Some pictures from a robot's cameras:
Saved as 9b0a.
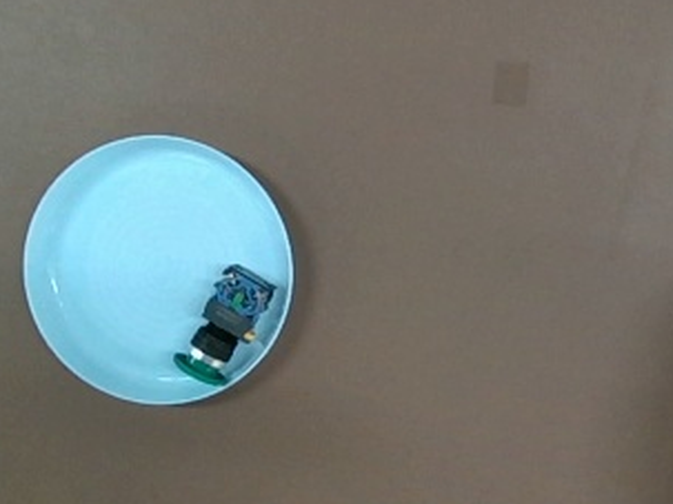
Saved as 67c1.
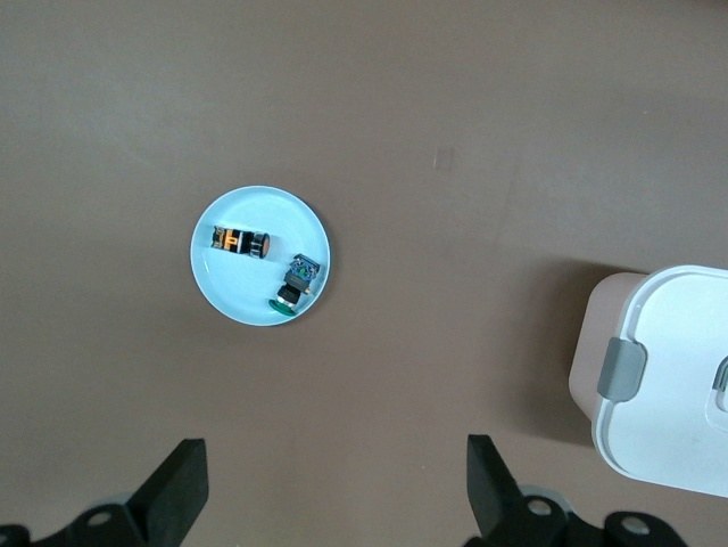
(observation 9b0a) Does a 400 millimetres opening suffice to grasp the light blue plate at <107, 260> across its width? Yes
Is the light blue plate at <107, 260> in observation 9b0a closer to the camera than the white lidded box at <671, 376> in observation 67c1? No
